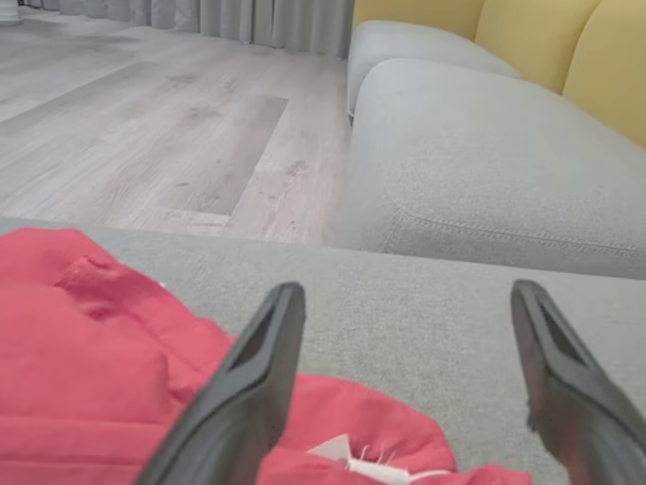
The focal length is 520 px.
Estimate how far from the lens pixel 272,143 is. 1.72 m
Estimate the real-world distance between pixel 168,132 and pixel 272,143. 0.31 m
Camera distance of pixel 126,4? 3.37 m
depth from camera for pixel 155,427 0.15 m
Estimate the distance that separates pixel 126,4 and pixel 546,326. 3.79 m
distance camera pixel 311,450 0.18 m
